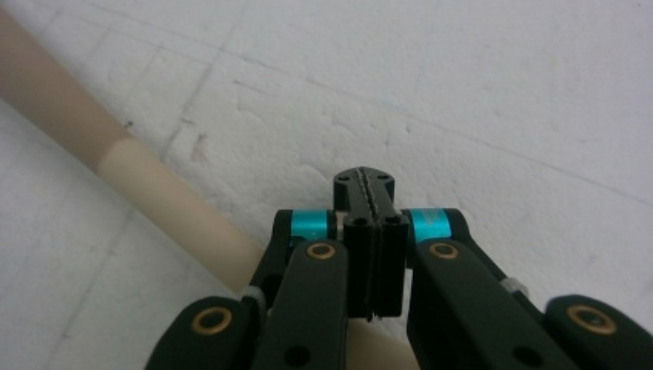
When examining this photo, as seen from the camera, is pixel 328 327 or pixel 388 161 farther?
pixel 388 161

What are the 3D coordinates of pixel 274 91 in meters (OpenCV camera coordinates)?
(-0.018, -0.033, 0.118)

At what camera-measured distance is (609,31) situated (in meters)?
0.146

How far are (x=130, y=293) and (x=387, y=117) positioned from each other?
0.322 ft

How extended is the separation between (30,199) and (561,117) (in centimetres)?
18.4

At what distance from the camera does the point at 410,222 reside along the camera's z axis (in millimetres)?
80

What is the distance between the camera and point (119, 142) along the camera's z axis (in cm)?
10.6

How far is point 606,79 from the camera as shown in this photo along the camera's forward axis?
13.8cm

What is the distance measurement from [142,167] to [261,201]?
39 millimetres

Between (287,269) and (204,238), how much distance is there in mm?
36

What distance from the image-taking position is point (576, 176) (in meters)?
0.122

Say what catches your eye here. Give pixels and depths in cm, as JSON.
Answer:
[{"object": "handle", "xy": [165, 204], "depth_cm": 10.2}]

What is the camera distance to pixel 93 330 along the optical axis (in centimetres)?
9.0

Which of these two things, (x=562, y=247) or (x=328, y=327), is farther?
(x=562, y=247)

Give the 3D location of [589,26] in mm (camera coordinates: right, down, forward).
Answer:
(116, -70, 146)

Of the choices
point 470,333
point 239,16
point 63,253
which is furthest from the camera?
point 239,16

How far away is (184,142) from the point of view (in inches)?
4.28

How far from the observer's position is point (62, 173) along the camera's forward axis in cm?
10.1
